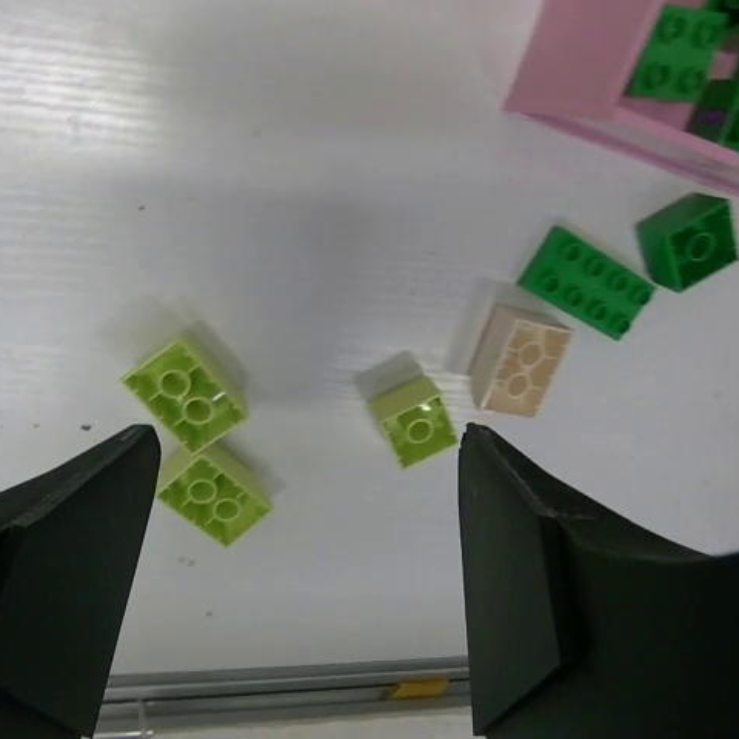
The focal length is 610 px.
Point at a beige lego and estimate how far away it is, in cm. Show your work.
Position in the image: (521, 345)
Opposite edges: (501, 412), (534, 312)
Apparent span = √((534 - 501)² + (412 - 312)²) = 105 px
Real span ≈ 4.9 cm
Depth = focal length × real span / apparent span = 610 × 4.9 / 105 = 28.5 cm
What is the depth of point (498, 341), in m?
0.280
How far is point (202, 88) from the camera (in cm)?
22.6
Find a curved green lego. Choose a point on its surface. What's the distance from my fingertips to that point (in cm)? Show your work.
Where the fingertips would meet: pixel (286, 443), depth ≈ 14.9 cm
Curved green lego: pixel (179, 384), depth ≈ 25.5 cm
Ahead = object depth - fingertip depth = 25.5 - 14.9 = 10.6 cm
Right of the fingertips ≈ -4.9 cm
Down from the fingertips ≈ -1.3 cm
Straight-line distance = √(ahead² + right² + down²) = √(10.6² + (-4.9)² + (-1.3)²) = 11.7 cm
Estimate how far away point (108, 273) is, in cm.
24.9
